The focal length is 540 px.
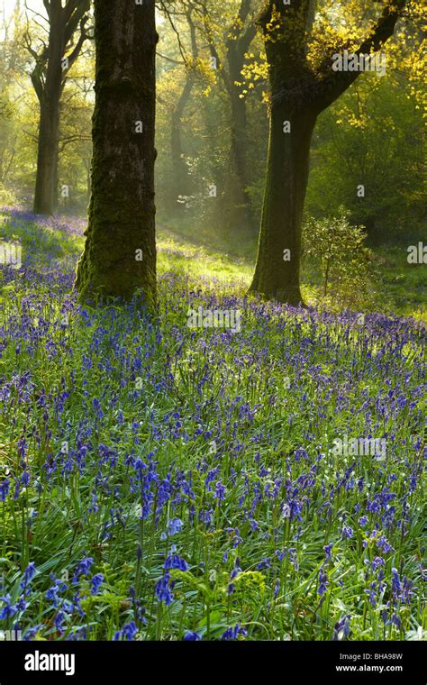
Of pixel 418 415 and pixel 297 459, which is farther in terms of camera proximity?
pixel 418 415

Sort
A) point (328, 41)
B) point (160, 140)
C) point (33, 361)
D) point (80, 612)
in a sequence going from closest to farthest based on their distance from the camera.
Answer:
point (80, 612) → point (33, 361) → point (328, 41) → point (160, 140)

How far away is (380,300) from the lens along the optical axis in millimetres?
17344

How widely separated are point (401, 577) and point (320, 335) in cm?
447

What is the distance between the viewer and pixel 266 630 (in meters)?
2.17

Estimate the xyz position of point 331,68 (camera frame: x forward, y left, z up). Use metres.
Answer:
(10.90, -2.38, 5.51)

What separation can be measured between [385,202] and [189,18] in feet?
44.9

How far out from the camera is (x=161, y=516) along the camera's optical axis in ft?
8.94

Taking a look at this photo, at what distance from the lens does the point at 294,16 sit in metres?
11.0

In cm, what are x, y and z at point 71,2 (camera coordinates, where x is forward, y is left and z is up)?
(2144, 561, 1343)

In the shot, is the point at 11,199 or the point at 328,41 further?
the point at 11,199

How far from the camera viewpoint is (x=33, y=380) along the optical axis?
4.36 meters

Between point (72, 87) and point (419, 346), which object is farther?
point (72, 87)

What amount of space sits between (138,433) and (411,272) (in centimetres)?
2124

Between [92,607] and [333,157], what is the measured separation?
26.4 m

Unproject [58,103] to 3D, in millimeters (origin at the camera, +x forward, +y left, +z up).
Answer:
(23469, 6721, 10344)

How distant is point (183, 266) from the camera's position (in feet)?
54.0

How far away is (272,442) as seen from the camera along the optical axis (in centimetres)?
389

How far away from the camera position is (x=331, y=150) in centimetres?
2592

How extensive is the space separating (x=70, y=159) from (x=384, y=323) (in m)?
46.3

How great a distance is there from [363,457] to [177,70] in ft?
163

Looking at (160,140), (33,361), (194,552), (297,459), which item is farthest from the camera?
(160,140)

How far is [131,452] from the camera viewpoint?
136 inches
